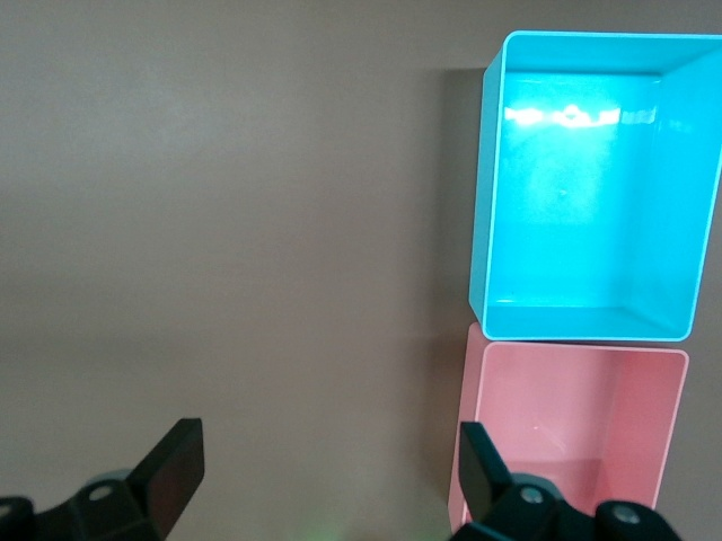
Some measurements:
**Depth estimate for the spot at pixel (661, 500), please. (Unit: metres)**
Depth: 0.657 metres.

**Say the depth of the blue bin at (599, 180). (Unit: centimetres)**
Looks like 55.7 centimetres.

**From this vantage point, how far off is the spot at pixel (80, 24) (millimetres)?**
507 millimetres or so.

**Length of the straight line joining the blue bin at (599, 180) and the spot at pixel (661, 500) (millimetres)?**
Approximately 499 millimetres.

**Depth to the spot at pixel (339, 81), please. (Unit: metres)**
0.525 metres or so.

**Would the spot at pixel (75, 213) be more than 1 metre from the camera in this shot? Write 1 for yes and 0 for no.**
0

